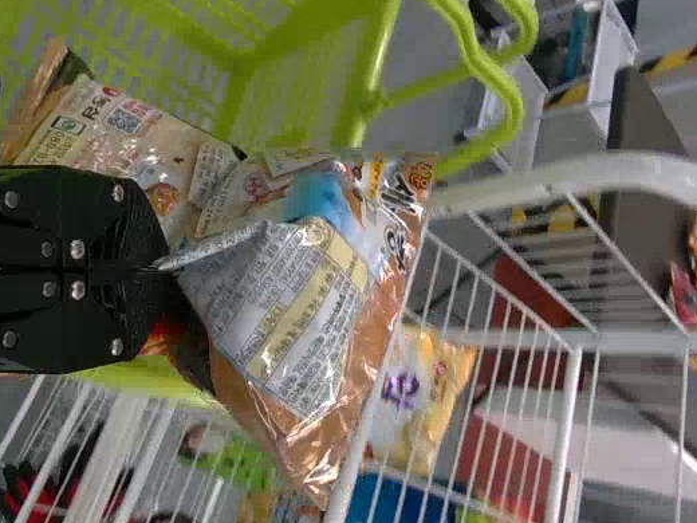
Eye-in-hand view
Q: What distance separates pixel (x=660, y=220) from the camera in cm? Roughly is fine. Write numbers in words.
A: one hundred twenty-three centimetres
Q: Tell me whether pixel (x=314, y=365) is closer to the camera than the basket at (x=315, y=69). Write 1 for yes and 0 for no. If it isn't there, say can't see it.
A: 1
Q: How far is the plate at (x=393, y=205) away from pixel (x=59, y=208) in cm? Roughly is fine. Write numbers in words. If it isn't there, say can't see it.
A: can't see it
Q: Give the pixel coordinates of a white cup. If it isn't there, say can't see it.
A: can't see it
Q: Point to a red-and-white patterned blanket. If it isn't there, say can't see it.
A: can't see it
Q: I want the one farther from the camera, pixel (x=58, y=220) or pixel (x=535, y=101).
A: pixel (x=535, y=101)
